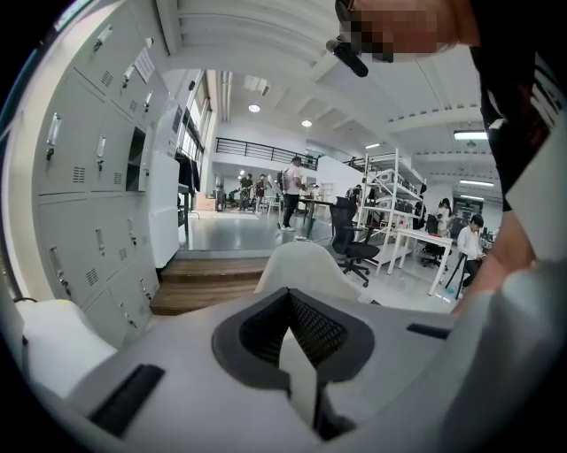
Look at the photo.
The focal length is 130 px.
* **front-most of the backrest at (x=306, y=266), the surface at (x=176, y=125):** The backrest at (x=306, y=266)
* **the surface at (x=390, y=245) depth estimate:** 280 cm
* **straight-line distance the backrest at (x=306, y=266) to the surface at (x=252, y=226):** 250 cm
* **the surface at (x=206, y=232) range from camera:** 211 cm
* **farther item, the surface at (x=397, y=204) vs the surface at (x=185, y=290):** The surface at (x=397, y=204)
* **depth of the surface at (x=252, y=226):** 289 cm
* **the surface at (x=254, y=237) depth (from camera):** 217 cm
